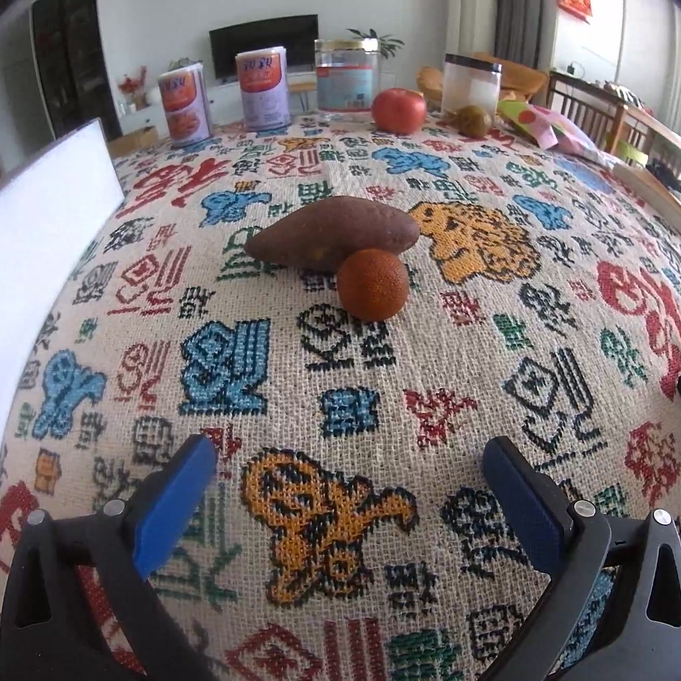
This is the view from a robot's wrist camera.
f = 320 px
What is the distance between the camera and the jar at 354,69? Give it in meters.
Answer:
Approx. 0.299 meters.
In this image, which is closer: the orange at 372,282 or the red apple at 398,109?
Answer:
The orange.
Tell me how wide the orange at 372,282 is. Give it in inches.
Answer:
Approx. 1.2 inches.
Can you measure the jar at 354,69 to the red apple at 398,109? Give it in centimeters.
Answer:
Approx. 9.3 centimeters.
